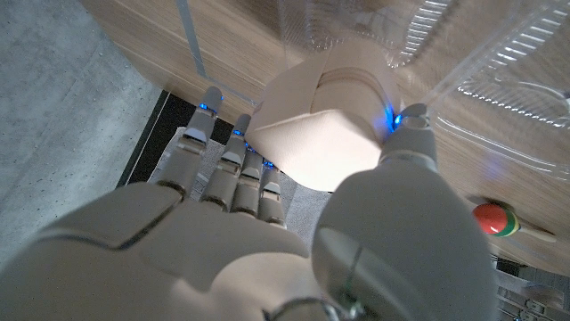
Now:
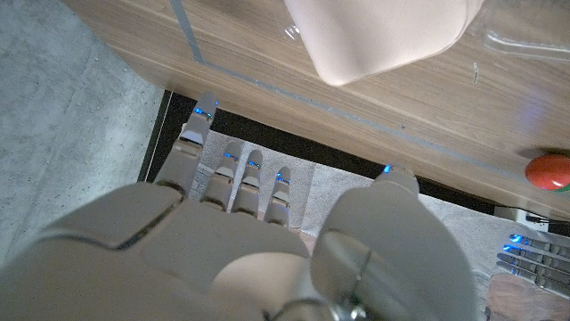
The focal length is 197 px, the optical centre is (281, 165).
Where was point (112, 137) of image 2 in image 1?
[103, 128]
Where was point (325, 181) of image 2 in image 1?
[305, 198]
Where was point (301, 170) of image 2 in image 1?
[285, 185]
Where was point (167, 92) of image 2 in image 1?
[165, 92]
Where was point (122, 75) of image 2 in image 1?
[123, 71]
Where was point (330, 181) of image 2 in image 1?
[310, 199]
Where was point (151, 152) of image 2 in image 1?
[141, 147]
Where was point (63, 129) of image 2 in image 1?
[57, 116]
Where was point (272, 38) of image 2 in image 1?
[271, 73]
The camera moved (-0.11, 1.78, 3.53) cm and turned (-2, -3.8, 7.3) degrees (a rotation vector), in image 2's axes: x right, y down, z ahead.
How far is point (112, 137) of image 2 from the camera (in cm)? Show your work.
Match in image 1: (103, 128)
Lens distortion: small
Corrected for the turn = (103, 128) rotated by (2, 3.8, -7.3) degrees = (121, 144)
Shift in x = 121 - 112 = 9 px, too small to triangulate
Depth ≈ 54.5 cm
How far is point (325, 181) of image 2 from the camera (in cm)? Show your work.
Match in image 1: (305, 198)
Lens distortion: small
Corrected for the turn = (305, 198) rotated by (2, 3.8, -7.3) degrees = (322, 187)
Shift in y = 187 - 181 = 6 px, too small to triangulate
Depth ≈ 60.8 cm
